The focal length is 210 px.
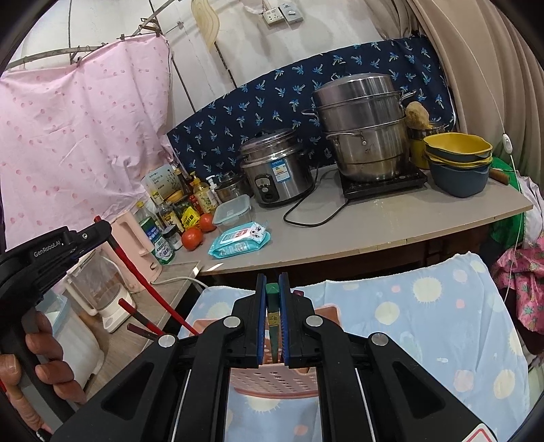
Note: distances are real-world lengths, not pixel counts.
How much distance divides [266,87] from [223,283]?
0.82 metres

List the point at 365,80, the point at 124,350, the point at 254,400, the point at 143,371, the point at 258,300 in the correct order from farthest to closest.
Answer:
the point at 365,80 → the point at 124,350 → the point at 254,400 → the point at 258,300 → the point at 143,371

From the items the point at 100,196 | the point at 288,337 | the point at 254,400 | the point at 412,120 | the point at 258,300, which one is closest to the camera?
the point at 288,337

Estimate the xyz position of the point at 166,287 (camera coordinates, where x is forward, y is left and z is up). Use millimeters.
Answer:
(549, 317, -173)

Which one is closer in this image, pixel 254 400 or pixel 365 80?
pixel 254 400

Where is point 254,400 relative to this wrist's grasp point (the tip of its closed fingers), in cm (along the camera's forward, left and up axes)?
(12.0, 3.1, -23.4)

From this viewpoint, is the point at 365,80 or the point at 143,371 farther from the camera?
the point at 365,80

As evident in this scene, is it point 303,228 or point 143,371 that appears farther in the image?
point 303,228

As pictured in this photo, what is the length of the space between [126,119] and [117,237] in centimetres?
63.3

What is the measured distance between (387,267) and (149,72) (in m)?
1.39

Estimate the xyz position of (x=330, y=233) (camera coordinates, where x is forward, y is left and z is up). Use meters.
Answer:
(0.533, -0.147, -0.012)

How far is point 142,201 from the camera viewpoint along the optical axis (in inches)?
34.66

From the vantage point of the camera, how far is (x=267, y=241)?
585mm

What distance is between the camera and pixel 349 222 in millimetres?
538

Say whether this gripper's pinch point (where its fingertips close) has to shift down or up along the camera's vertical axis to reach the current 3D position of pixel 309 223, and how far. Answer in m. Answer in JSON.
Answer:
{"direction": "up", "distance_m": 0.050}

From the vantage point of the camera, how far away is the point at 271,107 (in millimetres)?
838

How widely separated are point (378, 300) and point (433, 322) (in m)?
0.12

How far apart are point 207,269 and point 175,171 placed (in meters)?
0.60

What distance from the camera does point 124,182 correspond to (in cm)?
77.9

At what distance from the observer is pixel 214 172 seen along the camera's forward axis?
3.700ft

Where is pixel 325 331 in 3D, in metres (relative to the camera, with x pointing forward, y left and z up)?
(0.068, -0.019, -0.037)

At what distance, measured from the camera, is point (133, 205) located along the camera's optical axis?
2.676 feet

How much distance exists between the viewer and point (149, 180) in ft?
3.00

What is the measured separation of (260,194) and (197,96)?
29.39 inches

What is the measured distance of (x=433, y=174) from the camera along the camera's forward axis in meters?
0.49

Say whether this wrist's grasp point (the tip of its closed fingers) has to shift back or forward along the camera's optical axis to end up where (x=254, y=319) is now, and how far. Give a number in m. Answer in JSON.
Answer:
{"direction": "back", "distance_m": 0.048}

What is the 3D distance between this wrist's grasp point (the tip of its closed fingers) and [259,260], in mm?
422
